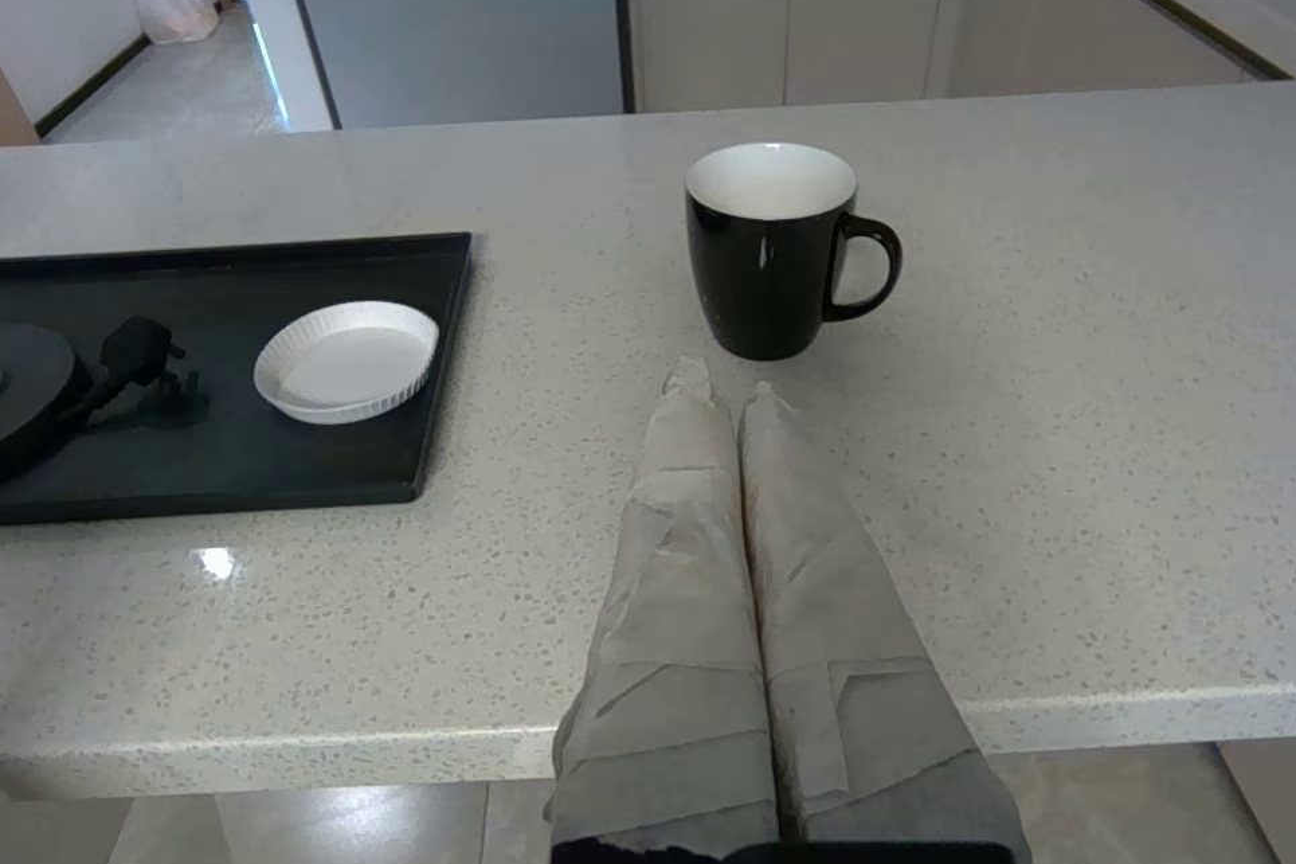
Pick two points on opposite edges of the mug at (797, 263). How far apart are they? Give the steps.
Physical size ≈ 10.9 cm
Edges: (767, 143), (816, 337)
Size in the image = √((816 − 767)² + (337 − 143)²) = 200 px
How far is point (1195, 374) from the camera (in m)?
0.472
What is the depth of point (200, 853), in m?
1.164
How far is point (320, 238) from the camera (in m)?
0.592
